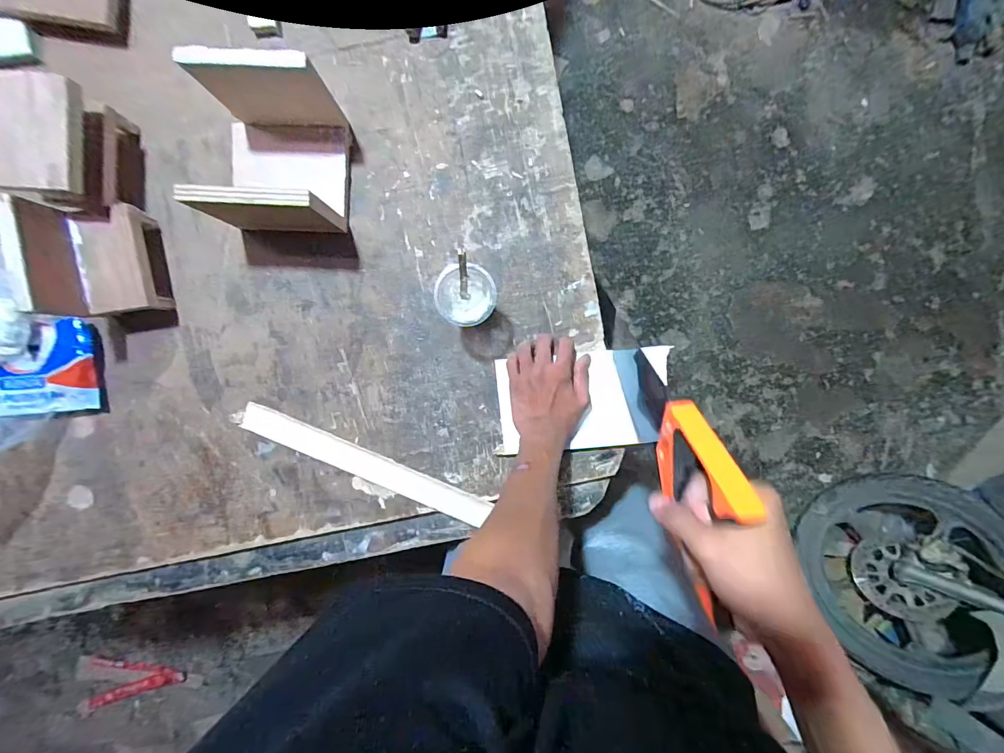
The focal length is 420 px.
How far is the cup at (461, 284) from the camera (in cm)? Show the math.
Edges: (440, 272), (490, 317)
Physical span ≈ 8.5 cm
Span in the image = √((490 − 440)² + (317 − 272)²) = 67 px
Distance = focal length × physical span / span in the image = 420 × 8.5 / 67 = 53.3 cm
